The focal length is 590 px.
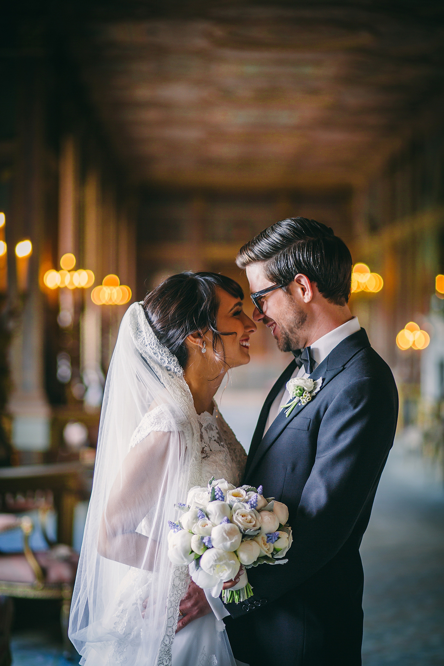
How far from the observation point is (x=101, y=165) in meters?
12.8

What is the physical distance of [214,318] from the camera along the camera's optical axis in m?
1.99

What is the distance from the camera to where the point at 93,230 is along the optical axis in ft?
36.5

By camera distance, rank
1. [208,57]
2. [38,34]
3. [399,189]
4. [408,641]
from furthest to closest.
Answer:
[399,189], [208,57], [38,34], [408,641]

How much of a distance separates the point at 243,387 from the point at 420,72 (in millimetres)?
10521

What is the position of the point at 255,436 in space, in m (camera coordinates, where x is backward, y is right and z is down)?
(-2.06, 0.12, 0.36)

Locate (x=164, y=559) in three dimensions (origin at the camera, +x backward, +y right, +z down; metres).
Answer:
(-1.78, -0.17, 0.68)

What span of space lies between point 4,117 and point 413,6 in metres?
5.07

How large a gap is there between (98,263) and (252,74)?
4.46 metres

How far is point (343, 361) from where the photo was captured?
5.84 feet

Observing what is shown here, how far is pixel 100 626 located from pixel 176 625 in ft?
0.88

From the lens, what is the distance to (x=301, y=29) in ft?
25.3

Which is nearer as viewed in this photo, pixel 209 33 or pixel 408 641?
pixel 408 641

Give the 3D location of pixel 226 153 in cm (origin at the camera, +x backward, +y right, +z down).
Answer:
(-1431, 12, -434)

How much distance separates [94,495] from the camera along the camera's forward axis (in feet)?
6.57

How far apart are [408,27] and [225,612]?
26.2 ft

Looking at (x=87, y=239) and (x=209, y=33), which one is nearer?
(x=209, y=33)

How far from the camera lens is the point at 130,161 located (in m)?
15.0

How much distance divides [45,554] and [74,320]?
163 inches

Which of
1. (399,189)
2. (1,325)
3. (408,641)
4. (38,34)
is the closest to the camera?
(408,641)

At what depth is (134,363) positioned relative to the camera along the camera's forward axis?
6.48ft

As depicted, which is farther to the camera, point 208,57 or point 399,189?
point 399,189

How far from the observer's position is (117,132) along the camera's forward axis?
496 inches
